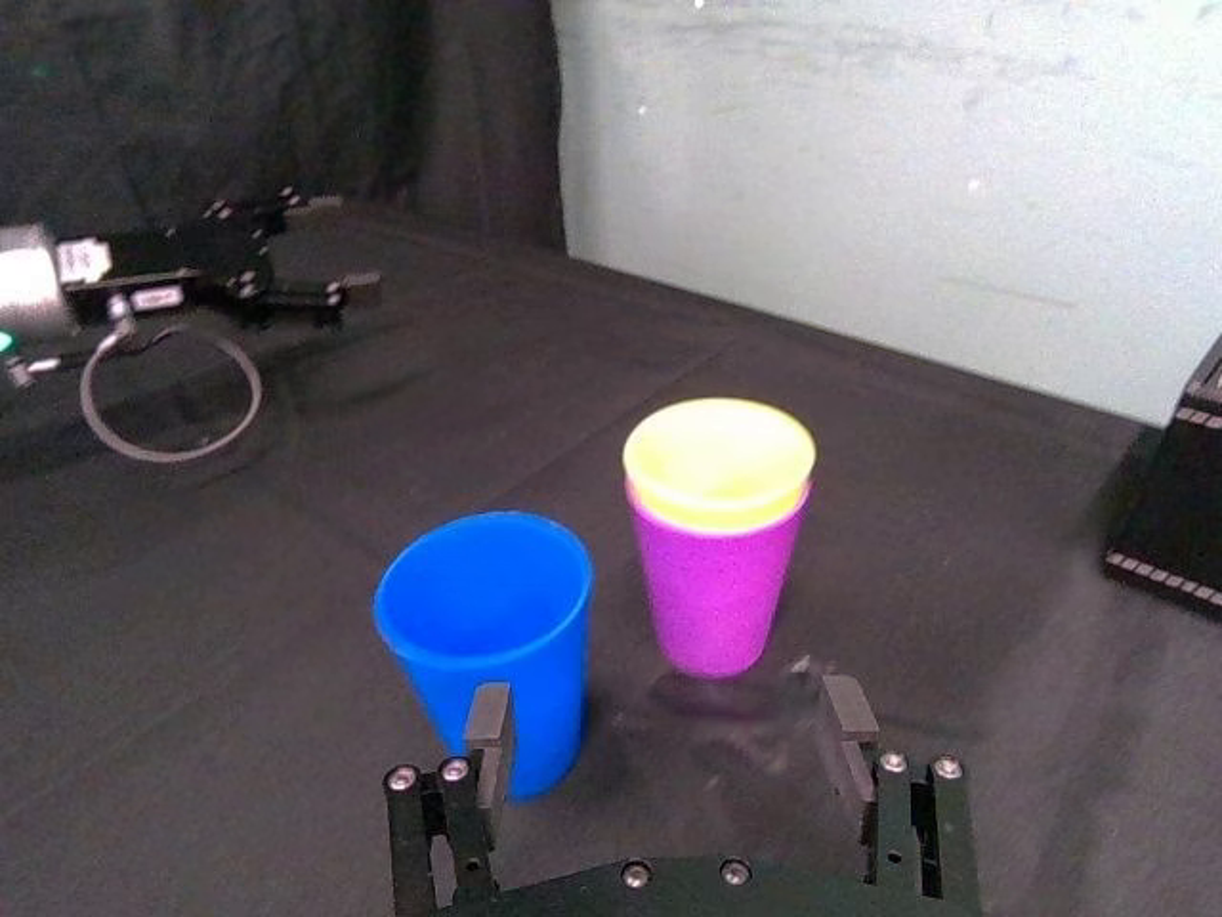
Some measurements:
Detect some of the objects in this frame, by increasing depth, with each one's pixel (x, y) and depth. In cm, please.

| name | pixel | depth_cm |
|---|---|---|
| yellow plastic cup | [711, 465] | 25.5 |
| purple plastic cup | [713, 597] | 25.7 |
| blue plastic cup | [470, 602] | 26.2 |
| black box | [1169, 541] | 30.1 |

